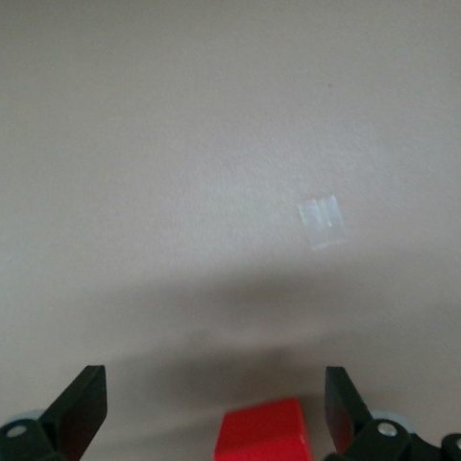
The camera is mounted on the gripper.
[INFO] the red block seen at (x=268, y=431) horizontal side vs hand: right
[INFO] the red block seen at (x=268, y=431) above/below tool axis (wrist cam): down by 5.0 cm
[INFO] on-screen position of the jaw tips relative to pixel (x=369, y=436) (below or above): above
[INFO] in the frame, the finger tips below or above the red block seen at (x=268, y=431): above
